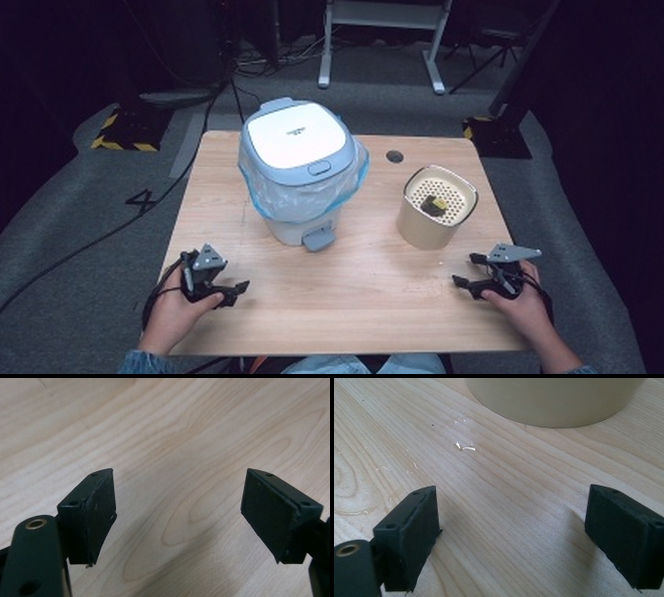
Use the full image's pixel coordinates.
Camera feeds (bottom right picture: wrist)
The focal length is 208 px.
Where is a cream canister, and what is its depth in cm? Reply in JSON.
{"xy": [556, 391], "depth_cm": 11.3}
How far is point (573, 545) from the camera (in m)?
0.100
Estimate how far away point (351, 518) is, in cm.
10.7
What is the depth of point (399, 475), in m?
0.119
